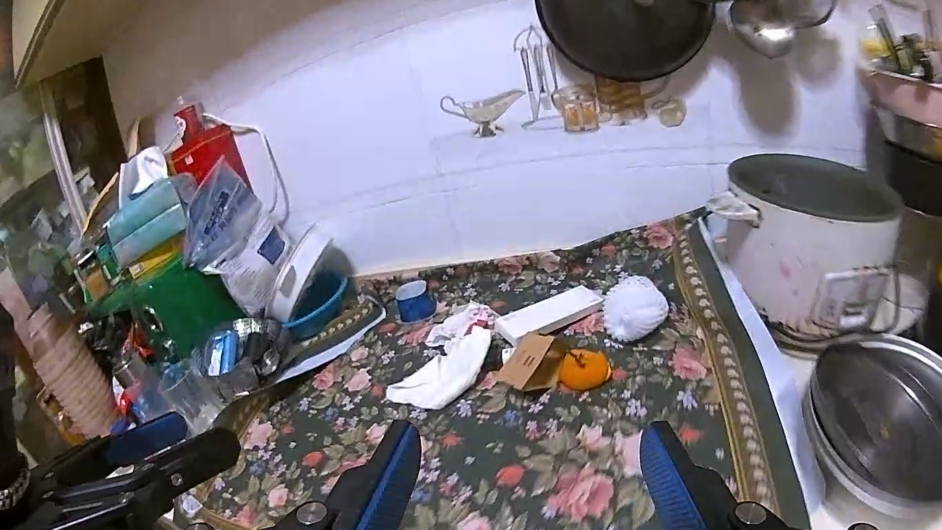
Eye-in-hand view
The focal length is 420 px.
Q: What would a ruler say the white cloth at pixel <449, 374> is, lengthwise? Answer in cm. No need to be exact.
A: 13cm.
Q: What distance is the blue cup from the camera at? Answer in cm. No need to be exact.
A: 65cm.
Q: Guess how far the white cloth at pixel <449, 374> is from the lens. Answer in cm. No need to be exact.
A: 52cm.
